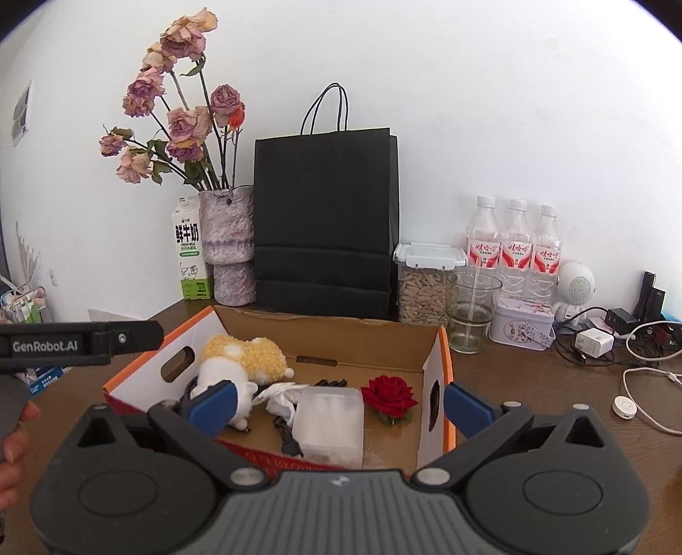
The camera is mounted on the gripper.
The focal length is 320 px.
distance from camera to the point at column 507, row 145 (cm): 46.7
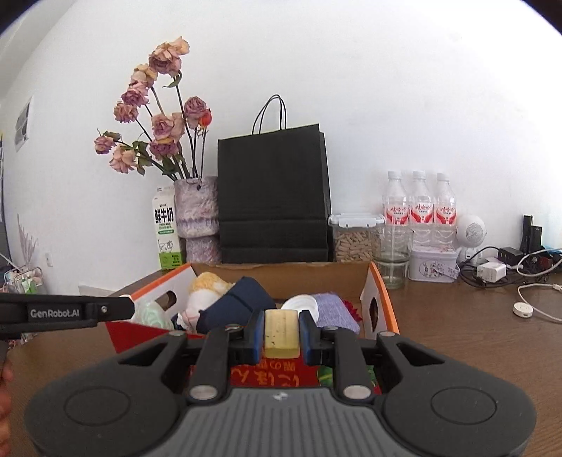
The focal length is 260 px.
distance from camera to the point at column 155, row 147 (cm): 50.3
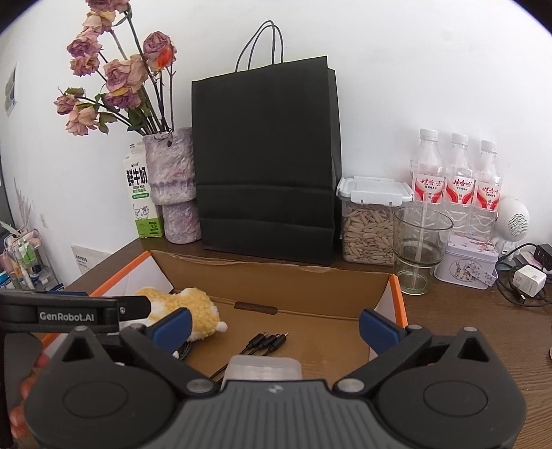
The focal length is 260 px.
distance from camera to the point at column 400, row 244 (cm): 31.9
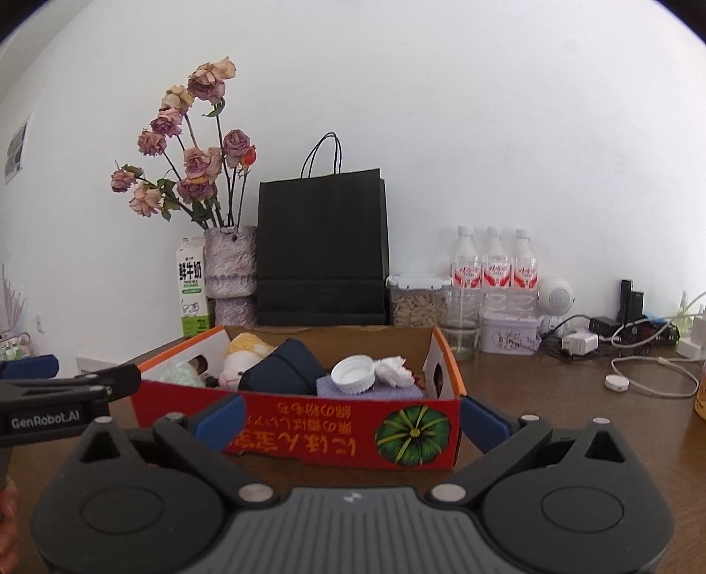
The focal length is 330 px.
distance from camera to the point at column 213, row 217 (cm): 61.5
